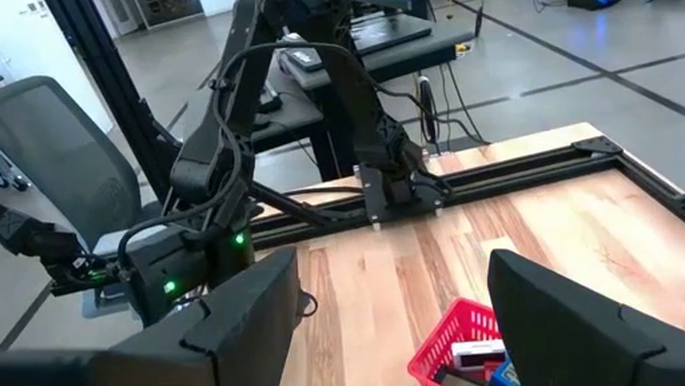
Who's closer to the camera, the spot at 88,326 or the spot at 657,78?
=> The spot at 88,326
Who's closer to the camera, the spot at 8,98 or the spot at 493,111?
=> The spot at 8,98
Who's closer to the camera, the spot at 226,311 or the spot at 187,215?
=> The spot at 226,311
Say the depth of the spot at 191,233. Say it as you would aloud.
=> Forty-three centimetres
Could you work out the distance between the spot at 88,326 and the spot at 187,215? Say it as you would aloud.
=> Two hundred one centimetres
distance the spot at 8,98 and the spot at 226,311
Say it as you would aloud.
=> One hundred fifty-eight centimetres
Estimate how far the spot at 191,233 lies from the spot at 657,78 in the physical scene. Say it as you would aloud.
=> Three hundred thirty-six centimetres
